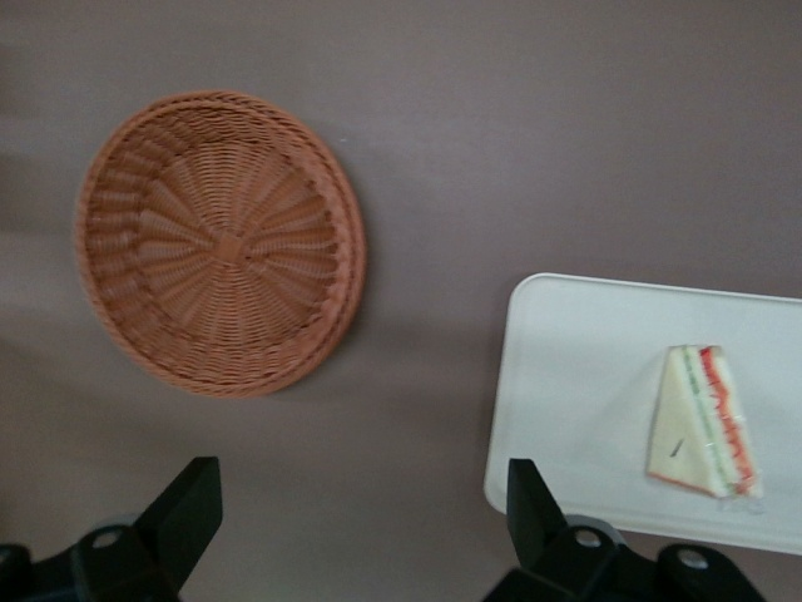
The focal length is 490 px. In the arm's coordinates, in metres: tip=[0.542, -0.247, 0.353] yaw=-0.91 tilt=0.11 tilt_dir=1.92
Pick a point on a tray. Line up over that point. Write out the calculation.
Tray: at (563, 375)
Going straight down, the gripper lands at: (425, 312)
Offset right in the image ≈ 0.143 m
Offset up in the image ≈ -0.065 m
Image right, in the arm's axes = (cos(yaw), sin(yaw)) = (cos(-0.91), sin(-0.91)) = (0.614, -0.790)
Image up, in the arm's axes = (-sin(yaw), cos(yaw)) = (0.790, 0.614)
Move = offset right × image right + offset up × image up = 0.143 × (0.614, -0.790) + (-0.065) × (0.790, 0.614) = (0.036, -0.153) m
New position = tip + move = (0.542, -0.247) + (0.036, -0.153) = (0.578, -0.400) m
Distance to move = √(0.036² + (-0.153)²) = 0.157 m
Lined up before the move (within 0.02 m)? 0.157 ≥ 0.02, so no
